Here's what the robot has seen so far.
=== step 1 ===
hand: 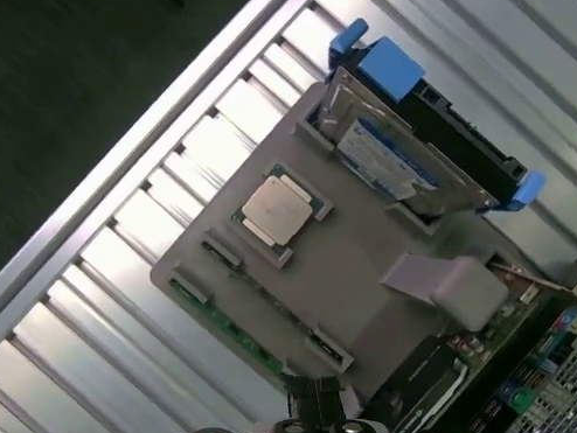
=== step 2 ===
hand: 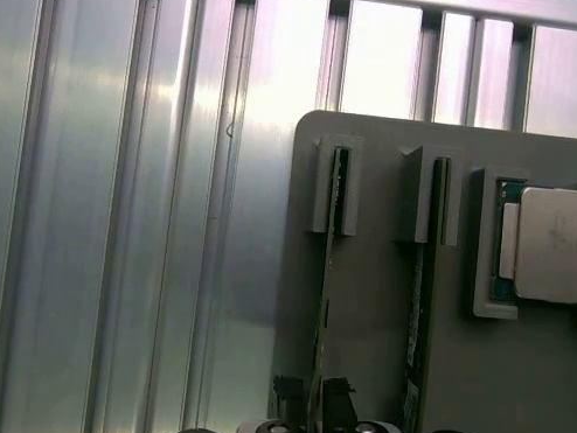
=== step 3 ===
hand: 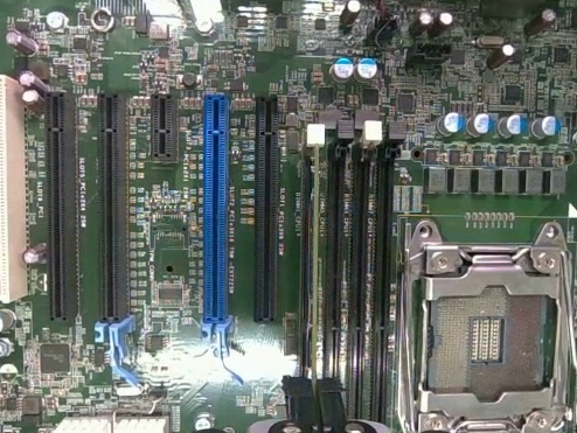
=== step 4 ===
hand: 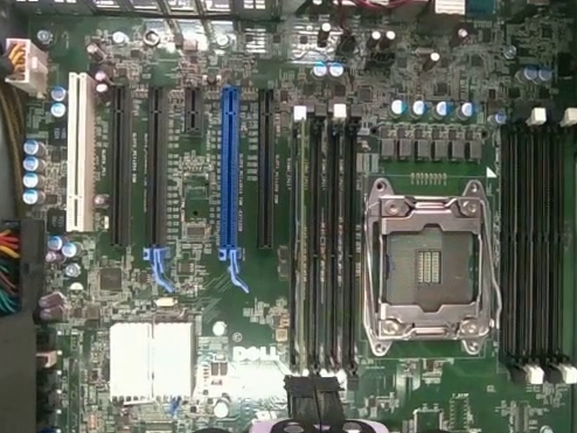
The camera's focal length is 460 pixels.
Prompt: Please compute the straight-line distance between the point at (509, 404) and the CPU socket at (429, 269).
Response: 9.7 centimeters

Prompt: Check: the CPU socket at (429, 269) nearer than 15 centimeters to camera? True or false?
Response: False

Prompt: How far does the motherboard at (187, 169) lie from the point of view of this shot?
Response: 26.5 centimeters

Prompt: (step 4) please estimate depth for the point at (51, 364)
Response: 25.4 centimeters

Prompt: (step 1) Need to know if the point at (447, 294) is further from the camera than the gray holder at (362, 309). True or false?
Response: False

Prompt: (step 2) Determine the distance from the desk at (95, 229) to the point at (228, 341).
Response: 7.1 centimeters

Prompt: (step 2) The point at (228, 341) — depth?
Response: 18.5 centimeters

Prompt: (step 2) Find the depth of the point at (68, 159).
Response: 18.7 centimeters

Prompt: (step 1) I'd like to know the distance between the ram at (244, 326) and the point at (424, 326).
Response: 14.1 centimeters

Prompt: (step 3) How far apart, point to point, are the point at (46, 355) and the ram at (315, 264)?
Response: 11.8 centimeters

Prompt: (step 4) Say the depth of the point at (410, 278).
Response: 26.7 centimeters

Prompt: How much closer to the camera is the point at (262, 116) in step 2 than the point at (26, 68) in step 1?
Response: 101.5 centimeters

